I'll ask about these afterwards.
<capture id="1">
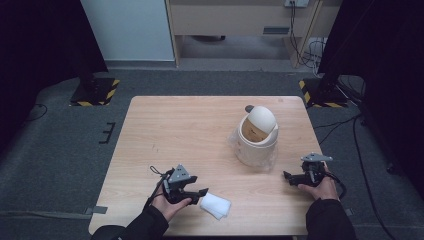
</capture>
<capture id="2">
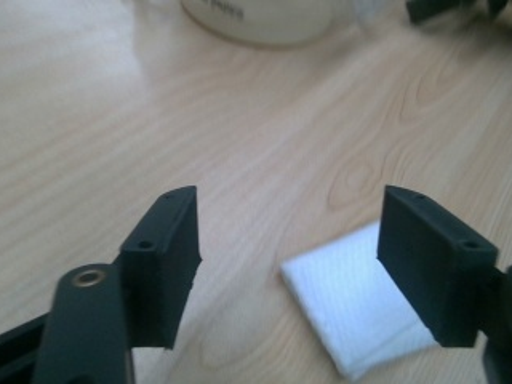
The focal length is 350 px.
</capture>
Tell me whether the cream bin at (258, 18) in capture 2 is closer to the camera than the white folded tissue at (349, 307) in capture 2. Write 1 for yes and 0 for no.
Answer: 0
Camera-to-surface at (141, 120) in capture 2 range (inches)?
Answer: 8.5 inches
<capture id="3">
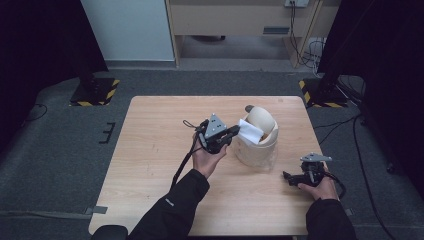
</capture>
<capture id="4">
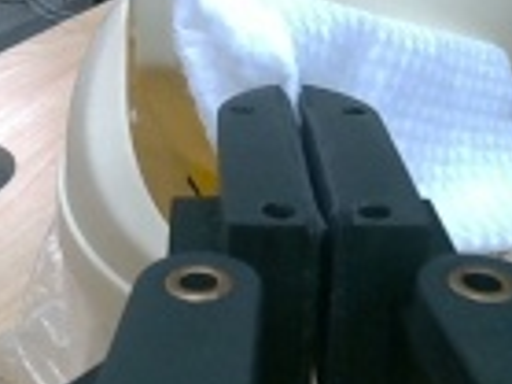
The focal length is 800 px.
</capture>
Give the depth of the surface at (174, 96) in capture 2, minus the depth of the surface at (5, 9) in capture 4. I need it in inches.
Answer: -61.1 inches
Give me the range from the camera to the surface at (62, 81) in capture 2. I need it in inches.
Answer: 8.8 inches
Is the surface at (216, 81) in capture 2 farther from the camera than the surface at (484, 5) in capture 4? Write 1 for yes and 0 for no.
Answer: 1
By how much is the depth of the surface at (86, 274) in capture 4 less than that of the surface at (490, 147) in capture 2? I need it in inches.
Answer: 3.3 inches
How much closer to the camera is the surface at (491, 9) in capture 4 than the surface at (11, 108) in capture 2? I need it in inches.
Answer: 1.3 inches
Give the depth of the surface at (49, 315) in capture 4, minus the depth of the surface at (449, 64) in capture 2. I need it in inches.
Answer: -3.7 inches
